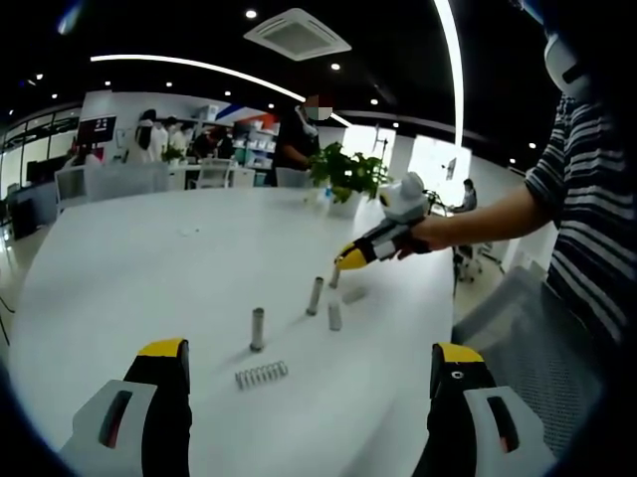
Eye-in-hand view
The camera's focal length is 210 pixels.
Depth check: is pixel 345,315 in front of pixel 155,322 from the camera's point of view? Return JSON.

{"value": false}

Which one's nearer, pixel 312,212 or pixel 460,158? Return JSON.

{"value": "pixel 312,212"}

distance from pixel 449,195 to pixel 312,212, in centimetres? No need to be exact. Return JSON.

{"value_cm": 440}

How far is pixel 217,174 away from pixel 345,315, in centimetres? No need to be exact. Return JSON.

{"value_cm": 282}

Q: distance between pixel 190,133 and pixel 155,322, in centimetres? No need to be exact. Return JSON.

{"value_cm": 505}

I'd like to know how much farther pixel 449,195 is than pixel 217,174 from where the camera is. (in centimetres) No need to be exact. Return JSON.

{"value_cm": 142}

